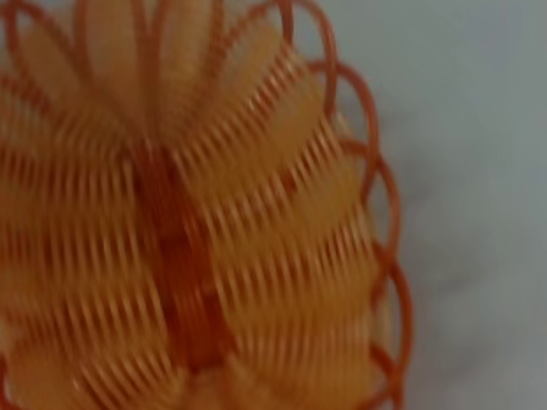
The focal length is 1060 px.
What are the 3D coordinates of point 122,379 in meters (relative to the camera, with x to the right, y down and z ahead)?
(-0.043, 0.049, 0.303)

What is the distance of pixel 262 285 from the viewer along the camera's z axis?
1.042ft

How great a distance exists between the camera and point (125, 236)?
326mm

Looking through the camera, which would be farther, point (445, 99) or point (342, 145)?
point (445, 99)

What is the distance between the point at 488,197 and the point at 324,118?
0.207 feet

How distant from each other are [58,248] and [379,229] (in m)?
0.099

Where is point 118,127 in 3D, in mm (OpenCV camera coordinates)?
(-49, -25, 338)

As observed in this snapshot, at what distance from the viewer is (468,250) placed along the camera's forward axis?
33.4 centimetres

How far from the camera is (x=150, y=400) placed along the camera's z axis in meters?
0.301

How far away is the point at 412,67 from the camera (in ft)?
1.195

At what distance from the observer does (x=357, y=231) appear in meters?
0.307

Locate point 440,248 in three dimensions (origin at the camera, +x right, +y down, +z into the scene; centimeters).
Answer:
(5.2, 1.4, 33.3)

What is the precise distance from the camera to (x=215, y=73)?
33.8 cm

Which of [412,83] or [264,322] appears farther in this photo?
[412,83]

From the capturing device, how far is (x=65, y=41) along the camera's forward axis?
334 millimetres

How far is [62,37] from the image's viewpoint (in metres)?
0.333

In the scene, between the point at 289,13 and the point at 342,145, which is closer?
the point at 342,145

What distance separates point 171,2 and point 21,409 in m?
0.134

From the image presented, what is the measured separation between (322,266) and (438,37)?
0.104m

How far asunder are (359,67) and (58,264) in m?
0.123
